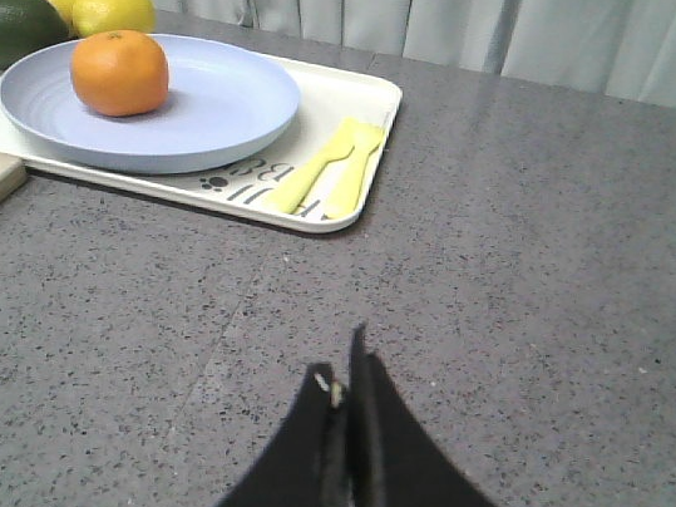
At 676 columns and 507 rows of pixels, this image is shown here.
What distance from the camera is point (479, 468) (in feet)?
0.925

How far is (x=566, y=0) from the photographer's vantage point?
2.050ft

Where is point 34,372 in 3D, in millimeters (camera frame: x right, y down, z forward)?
(-143, 56, 294)

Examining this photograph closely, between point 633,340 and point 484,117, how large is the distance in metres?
0.290

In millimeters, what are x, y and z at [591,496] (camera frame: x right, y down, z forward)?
(112, 107, 278)

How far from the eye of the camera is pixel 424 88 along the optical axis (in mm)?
627

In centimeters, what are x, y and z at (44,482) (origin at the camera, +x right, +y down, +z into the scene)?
(-11.8, 9.2, 25.2)

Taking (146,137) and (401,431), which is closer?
(401,431)

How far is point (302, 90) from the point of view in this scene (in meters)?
0.583

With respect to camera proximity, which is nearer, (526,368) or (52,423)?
(52,423)

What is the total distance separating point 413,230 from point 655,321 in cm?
15.8

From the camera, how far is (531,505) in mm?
271

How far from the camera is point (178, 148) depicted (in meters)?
0.464

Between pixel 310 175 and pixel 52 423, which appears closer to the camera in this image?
pixel 52 423

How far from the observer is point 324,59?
0.660m

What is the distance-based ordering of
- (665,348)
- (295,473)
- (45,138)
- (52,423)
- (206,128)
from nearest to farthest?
(295,473) < (52,423) < (665,348) < (45,138) < (206,128)

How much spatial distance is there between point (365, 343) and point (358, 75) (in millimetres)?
345

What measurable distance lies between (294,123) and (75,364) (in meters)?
0.294

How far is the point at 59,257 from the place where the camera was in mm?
357

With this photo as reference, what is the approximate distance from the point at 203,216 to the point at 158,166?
0.047 metres

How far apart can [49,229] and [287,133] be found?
0.682 ft

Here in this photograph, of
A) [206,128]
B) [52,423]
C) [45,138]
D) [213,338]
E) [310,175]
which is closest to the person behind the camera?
[52,423]

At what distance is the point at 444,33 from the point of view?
2.203ft
